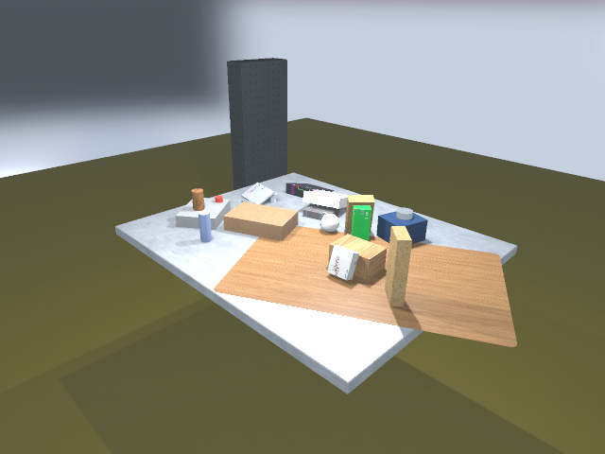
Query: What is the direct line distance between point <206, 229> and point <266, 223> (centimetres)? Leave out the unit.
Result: 17.2
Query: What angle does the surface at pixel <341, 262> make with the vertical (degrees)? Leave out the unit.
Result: 21
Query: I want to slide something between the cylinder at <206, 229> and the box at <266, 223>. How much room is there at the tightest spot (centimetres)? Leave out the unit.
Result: 6.7
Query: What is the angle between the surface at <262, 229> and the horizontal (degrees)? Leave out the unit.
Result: 90
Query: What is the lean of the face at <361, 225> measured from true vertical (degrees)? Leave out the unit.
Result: 0
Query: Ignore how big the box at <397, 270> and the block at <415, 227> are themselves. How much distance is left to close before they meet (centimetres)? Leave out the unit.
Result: 21.9
